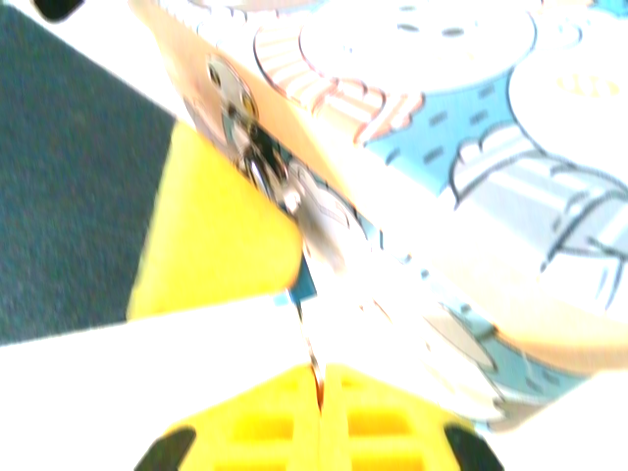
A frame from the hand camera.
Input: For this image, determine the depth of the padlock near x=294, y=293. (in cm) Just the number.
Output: 9.4
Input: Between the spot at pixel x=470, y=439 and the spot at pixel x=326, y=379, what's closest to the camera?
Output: spot at pixel x=470, y=439
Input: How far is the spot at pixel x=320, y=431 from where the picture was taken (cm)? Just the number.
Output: 6.3
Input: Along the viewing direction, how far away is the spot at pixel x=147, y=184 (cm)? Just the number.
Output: 6.3
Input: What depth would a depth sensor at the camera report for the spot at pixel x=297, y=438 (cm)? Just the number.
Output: 6.1
